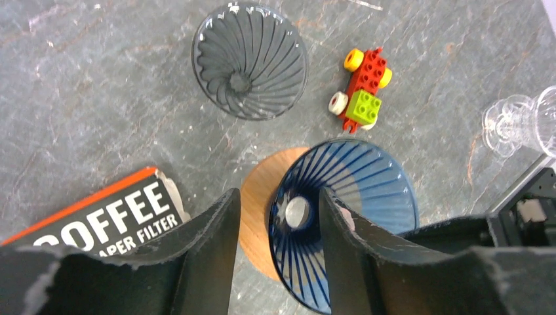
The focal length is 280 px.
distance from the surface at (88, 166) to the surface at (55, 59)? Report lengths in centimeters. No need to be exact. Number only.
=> 11
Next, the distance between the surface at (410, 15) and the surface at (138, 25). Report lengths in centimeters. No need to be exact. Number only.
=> 38
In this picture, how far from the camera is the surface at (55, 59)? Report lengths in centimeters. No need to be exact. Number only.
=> 28
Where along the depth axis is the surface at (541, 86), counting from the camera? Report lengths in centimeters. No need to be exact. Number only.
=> 52
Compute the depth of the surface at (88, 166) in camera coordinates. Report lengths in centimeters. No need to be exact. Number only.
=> 29
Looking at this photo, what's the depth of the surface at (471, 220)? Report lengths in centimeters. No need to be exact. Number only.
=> 14
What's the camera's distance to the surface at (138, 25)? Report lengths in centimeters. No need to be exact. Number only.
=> 30
